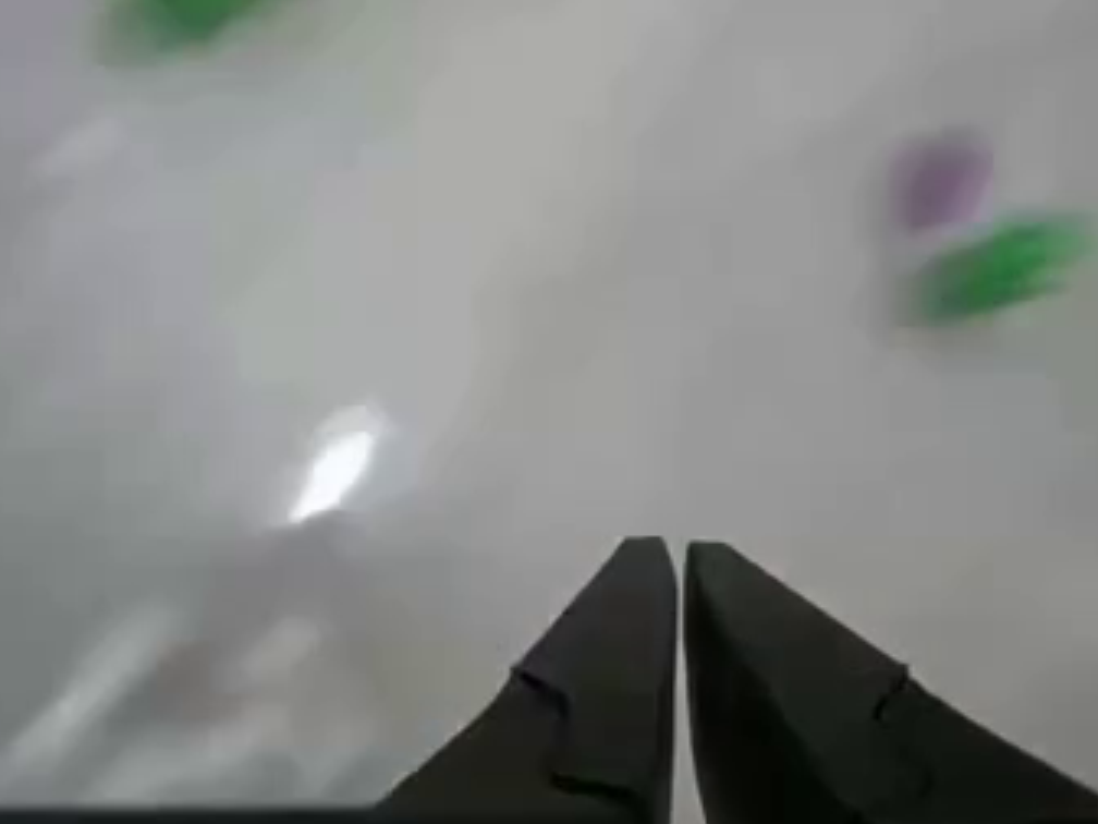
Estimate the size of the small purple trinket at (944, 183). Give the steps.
Real span ≈ 2.0 cm
Opposite edges: (944, 135), (944, 227)
Span in pixels = 227 − 135 = 92 px
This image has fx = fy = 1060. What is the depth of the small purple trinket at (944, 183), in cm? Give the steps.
Depth = focal length × real span / span in pixels = 1060 × 2.0 / 92 = 23.0 cm
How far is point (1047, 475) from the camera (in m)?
0.24
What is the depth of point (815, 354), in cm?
20.9
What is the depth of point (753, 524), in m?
0.20
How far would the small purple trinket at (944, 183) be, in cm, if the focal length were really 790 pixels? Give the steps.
Depth = focal length × real span / span in pixels = 790 × 2.0 / 92 = 17.2 cm
